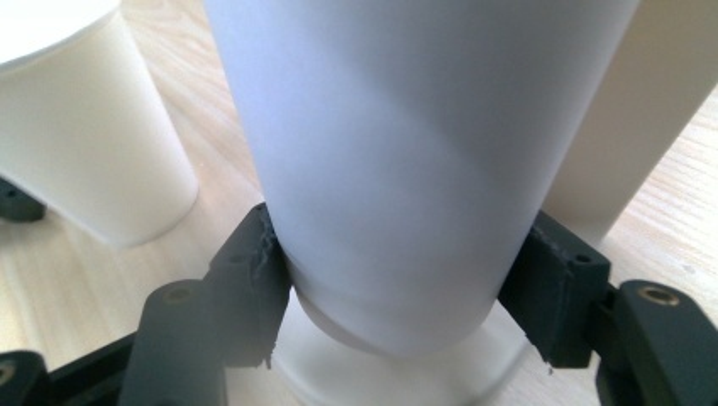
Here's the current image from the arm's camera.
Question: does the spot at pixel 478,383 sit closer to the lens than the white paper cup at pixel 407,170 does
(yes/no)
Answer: no

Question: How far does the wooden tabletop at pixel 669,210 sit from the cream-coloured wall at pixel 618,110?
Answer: 3.1 inches

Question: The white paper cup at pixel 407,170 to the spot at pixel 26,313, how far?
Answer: 7.3 inches

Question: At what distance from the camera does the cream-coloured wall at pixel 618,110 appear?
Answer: 4.2 inches

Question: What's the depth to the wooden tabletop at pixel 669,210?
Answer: 6.1 inches

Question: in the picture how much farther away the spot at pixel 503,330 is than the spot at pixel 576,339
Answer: 2.3 inches

